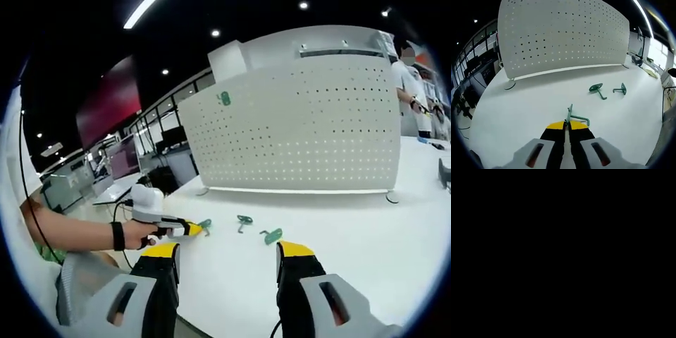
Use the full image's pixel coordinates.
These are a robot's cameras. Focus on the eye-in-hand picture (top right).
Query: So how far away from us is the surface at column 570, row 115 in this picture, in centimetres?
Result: 13.5 centimetres
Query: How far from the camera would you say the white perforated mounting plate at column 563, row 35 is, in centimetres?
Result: 21.5 centimetres
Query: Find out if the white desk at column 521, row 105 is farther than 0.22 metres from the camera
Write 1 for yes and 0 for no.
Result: 0
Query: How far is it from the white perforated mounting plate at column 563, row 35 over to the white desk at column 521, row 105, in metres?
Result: 0.253 metres
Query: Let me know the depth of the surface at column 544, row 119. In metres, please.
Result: 0.130 metres
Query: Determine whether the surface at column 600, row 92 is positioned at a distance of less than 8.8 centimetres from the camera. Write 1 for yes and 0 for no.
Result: 0
